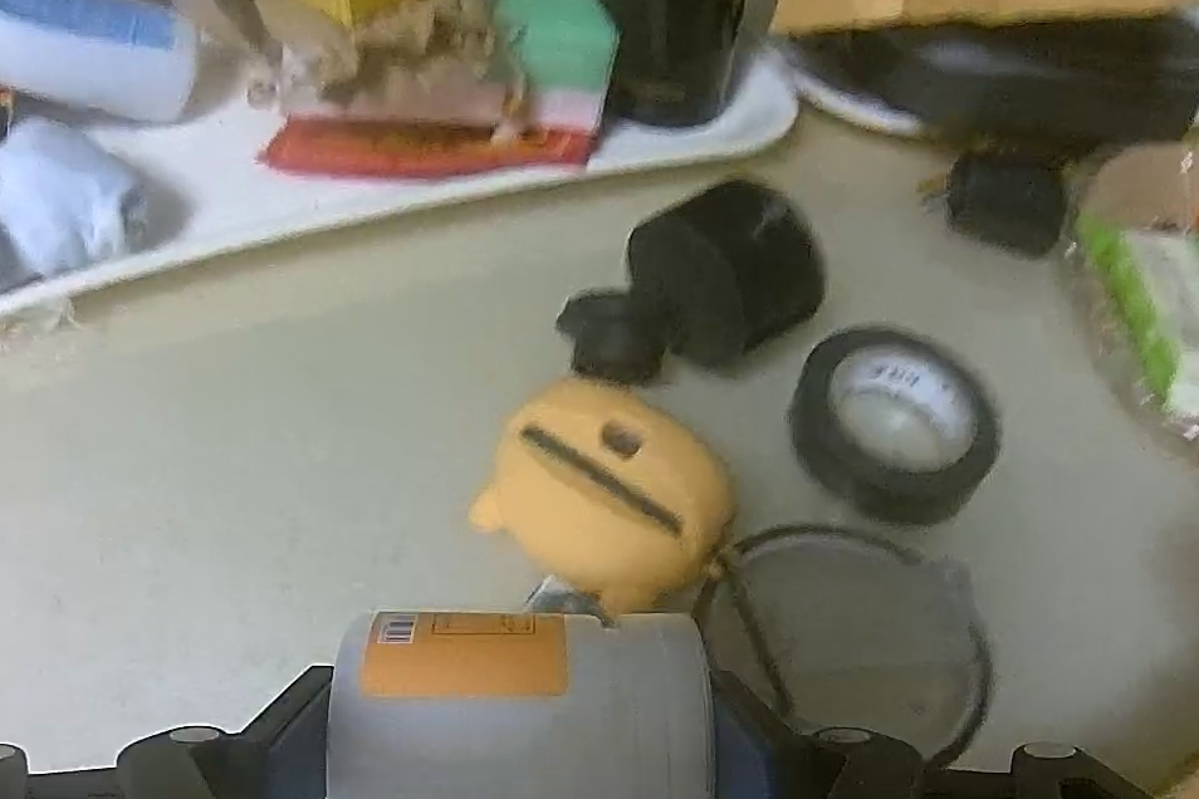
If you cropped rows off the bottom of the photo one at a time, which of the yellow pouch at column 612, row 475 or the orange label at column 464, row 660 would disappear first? The orange label.
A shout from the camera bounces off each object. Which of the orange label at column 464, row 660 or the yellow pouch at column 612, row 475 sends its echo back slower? The yellow pouch.
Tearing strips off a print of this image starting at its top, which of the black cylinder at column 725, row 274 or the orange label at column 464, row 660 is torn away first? The black cylinder.
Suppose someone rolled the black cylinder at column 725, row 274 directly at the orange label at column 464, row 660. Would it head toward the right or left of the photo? Left.
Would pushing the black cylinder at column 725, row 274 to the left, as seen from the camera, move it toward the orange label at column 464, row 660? Yes.
